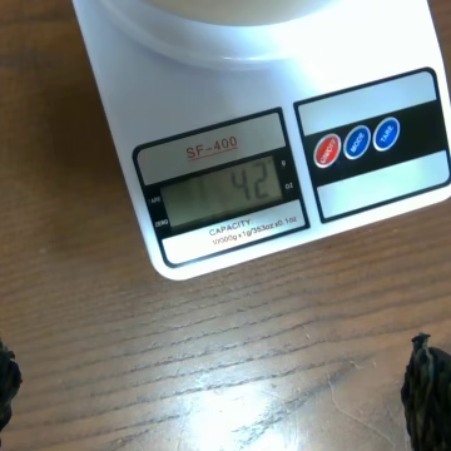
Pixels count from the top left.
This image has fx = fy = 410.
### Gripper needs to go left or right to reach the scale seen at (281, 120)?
Right.

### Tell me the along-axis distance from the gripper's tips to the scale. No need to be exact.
Approximately 11 centimetres.

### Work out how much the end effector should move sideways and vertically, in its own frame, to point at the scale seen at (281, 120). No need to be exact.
3 centimetres to the right; 4 centimetres up.

